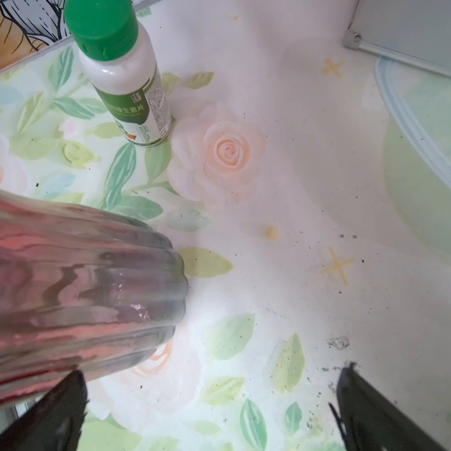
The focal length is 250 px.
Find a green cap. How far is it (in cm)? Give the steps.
Pixel: (103, 28)
Opposite edges: (69, 30), (138, 30)
Span in pixels = 138 - 69 = 69 px
True span: about 4.0 cm
Distance = focal length * true span / span in pixels = 250 * 4.0 / 69 = 14.5 cm
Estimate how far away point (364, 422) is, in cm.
7.7
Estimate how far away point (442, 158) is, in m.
0.233
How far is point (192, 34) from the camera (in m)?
0.261
